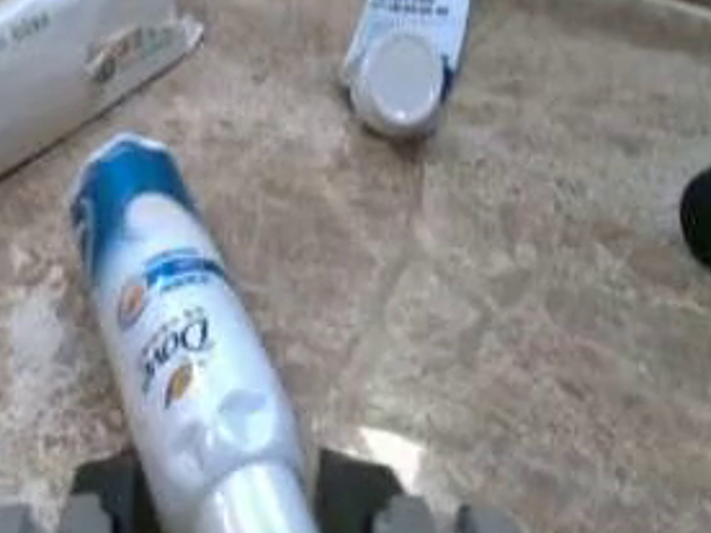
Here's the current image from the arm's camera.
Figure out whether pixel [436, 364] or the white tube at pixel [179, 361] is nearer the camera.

white tube at pixel [179, 361]

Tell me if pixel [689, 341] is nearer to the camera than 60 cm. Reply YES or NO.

YES

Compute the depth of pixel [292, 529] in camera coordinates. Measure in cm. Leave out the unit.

18

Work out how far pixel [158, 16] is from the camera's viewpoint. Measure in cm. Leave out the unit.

36

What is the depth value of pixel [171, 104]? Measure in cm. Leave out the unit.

35

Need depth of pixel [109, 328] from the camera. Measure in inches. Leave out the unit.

9

